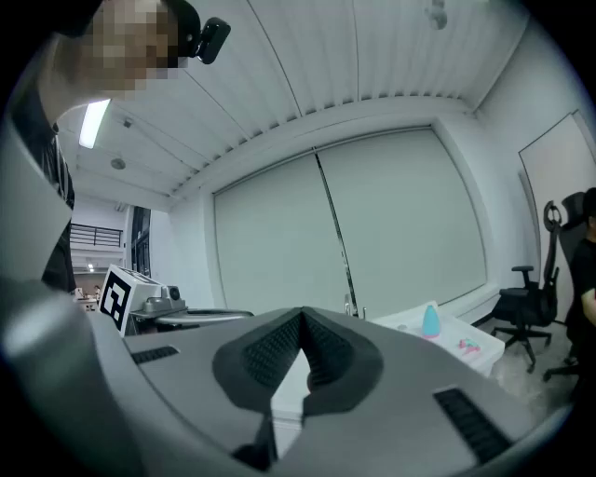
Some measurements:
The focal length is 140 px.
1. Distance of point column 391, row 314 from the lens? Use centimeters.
128.2 cm
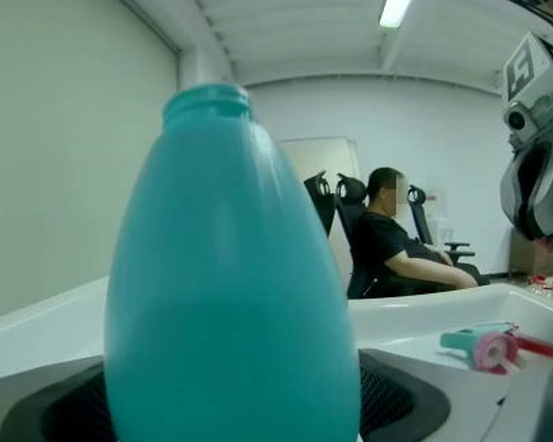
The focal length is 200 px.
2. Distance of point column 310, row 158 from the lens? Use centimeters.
215.1 cm
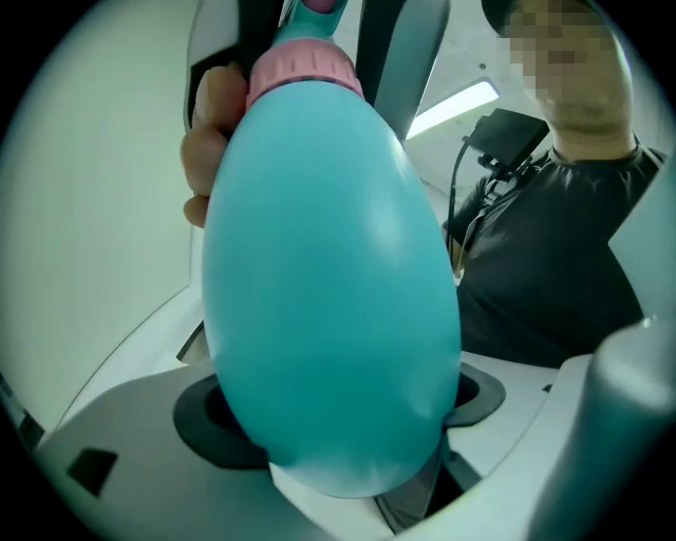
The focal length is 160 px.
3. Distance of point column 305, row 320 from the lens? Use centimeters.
7.7 cm
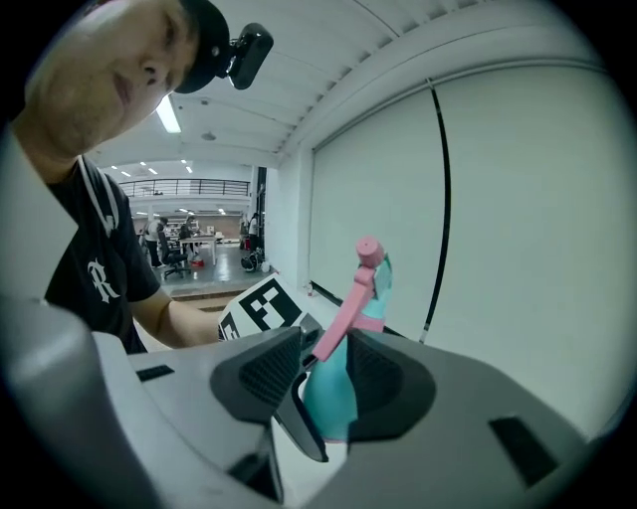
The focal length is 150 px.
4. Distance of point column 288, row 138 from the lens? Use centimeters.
228.2 cm
